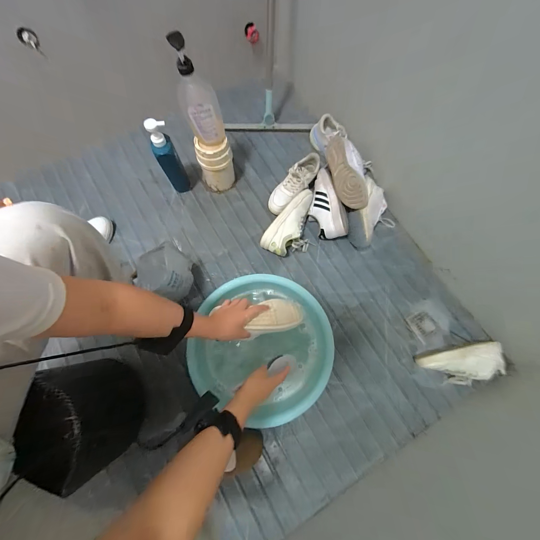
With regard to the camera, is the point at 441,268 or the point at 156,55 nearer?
the point at 156,55

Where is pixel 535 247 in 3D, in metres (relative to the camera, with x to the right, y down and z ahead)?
(0.726, -0.062, 0.645)

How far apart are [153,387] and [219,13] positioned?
98.1 cm

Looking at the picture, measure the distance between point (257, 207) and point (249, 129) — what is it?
32.5 centimetres

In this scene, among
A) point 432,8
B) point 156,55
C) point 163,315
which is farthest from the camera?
point 156,55

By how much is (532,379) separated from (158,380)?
42.12 inches

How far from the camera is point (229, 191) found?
863 mm

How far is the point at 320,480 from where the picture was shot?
65.1 centimetres

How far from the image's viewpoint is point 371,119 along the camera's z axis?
87.9 cm

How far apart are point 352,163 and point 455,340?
2.167 feet

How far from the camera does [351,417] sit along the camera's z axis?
691mm

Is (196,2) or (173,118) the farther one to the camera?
(173,118)

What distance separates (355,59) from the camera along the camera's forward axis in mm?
750

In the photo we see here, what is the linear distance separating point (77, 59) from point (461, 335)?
1.434 meters

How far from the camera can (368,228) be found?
0.739 metres

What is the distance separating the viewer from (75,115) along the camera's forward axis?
2.739 ft

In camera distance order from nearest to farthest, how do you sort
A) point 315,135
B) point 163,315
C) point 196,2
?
1. point 163,315
2. point 196,2
3. point 315,135

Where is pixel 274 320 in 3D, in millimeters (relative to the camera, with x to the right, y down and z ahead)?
(13, 130, 603)

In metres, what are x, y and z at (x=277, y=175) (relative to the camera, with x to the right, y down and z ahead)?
(0.028, -0.357, 0.892)

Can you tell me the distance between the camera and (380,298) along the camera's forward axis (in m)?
0.806

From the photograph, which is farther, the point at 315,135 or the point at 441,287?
the point at 315,135

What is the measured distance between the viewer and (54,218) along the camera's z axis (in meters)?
0.377

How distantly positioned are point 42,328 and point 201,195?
669 mm
